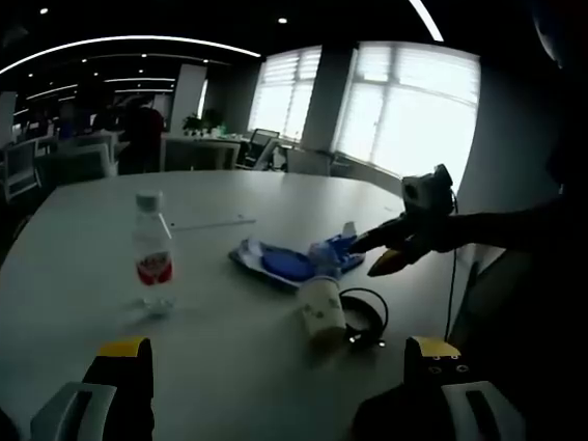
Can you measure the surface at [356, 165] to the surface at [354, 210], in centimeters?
215 centimeters
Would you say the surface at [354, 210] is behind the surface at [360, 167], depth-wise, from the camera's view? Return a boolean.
false
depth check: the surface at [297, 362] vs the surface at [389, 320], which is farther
the surface at [389, 320]
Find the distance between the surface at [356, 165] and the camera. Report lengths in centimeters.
278 centimeters
